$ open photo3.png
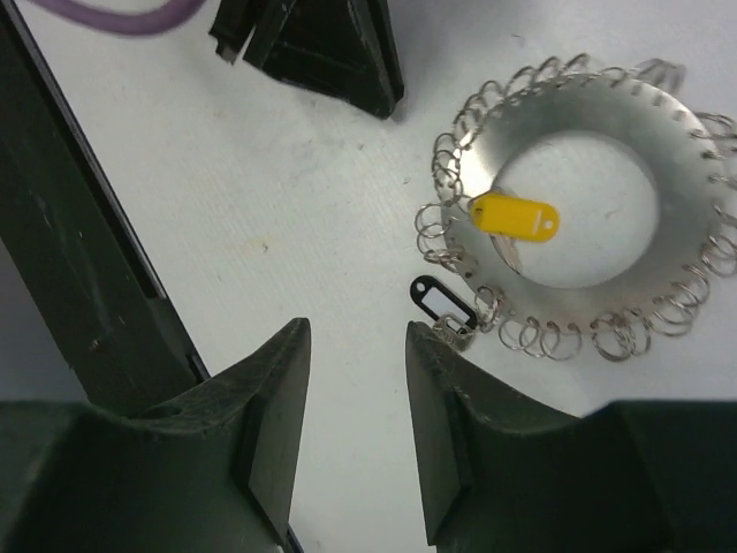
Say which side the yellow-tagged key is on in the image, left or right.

Right.

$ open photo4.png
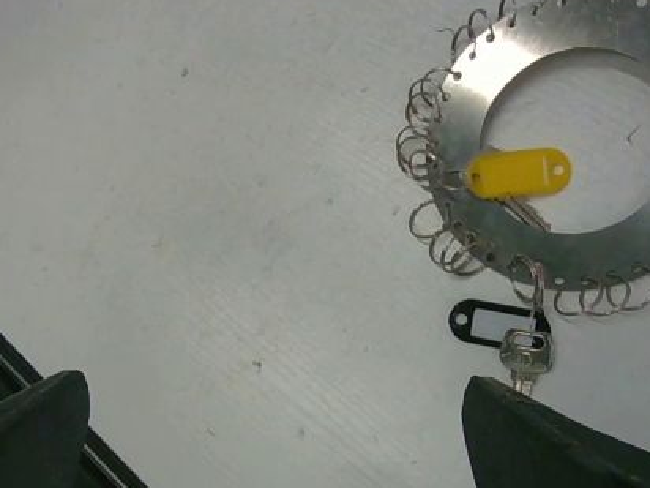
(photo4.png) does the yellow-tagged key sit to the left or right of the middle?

Right.

